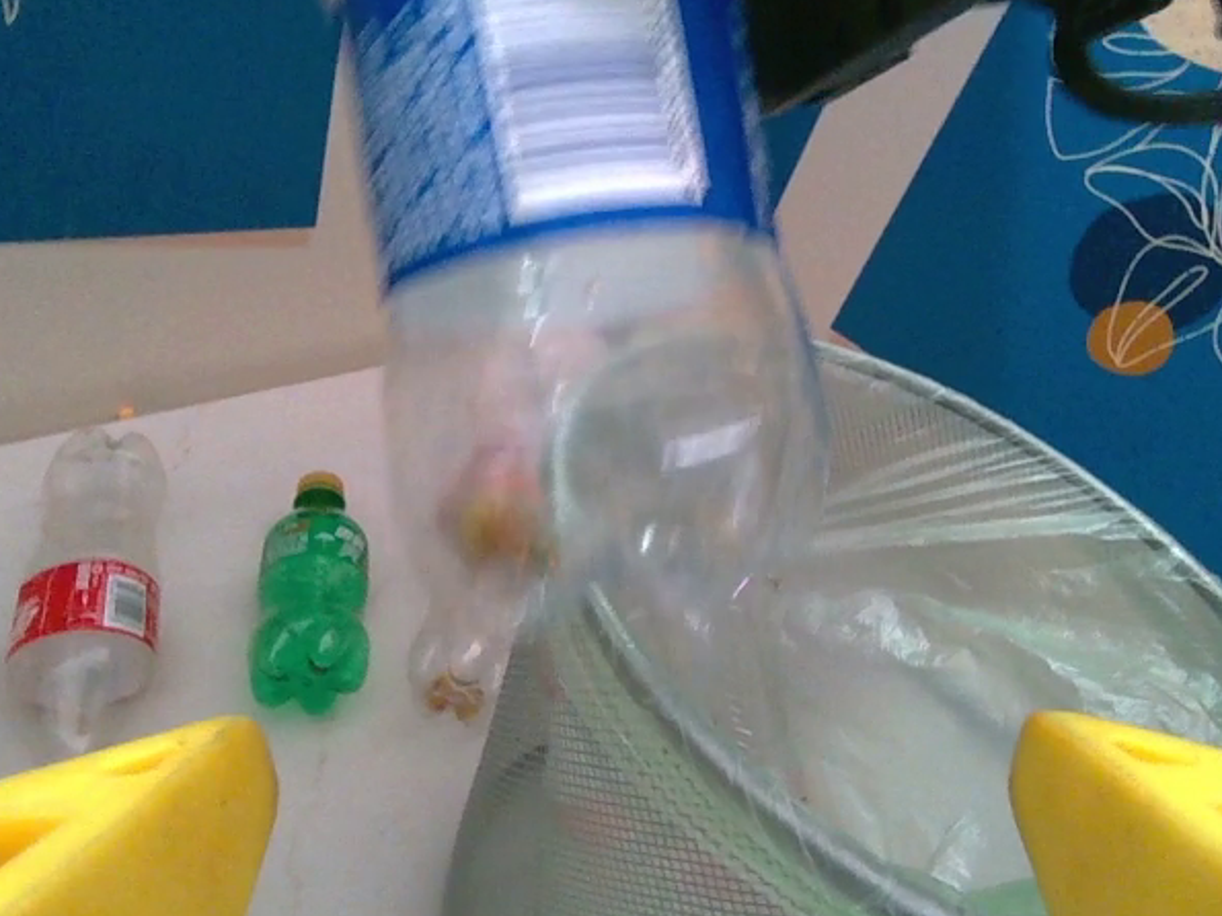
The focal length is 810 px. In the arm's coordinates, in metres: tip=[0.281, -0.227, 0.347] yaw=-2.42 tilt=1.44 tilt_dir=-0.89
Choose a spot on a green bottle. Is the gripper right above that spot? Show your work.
Green bottle: pixel (309, 613)
Going straight down, the gripper lands: below the image
Offset right in the image ≈ -0.094 m
Offset up in the image ≈ 0.249 m
Image right, in the arm's axes = (cos(yaw), sin(yaw)) = (cos(-2.42), sin(-2.42)) = (-0.751, -0.661)
Image up, in the arm's axes = (-sin(yaw), cos(yaw)) = (0.661, -0.751)
Move = offset right * image right + offset up * image up = -0.094 * (-0.751, -0.661) + 0.249 * (0.661, -0.751) = (0.235, -0.125) m
Target = tip + move = (0.281, -0.227) + (0.235, -0.125) = (0.516, -0.352) m
Length of the move = sqrt(0.235^2 + (-0.125)^2) = 0.266 m
Lined up (within 0.02 m)? 0.266 >= 0.02, so no
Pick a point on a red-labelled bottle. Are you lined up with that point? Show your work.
Red-labelled bottle: pixel (87, 606)
Going straight down, the gripper lands: below the image
Offset right in the image ≈ -0.188 m
Offset up in the image ≈ 0.216 m
Image right, in the arm's axes = (cos(yaw), sin(yaw)) = (cos(-2.42), sin(-2.42)) = (-0.751, -0.661)
Image up, in the arm's axes = (-sin(yaw), cos(yaw)) = (0.661, -0.751)
Move = offset right * image right + offset up * image up = -0.188 * (-0.751, -0.661) + 0.216 * (0.661, -0.751) = (0.284, -0.038) m
Target = tip + move = (0.281, -0.227) + (0.284, -0.038) = (0.565, -0.265) m
Length of the move = sqrt(0.284^2 + (-0.038)^2) = 0.287 m
Lined up (within 0.02 m)? 0.287 >= 0.02, so no
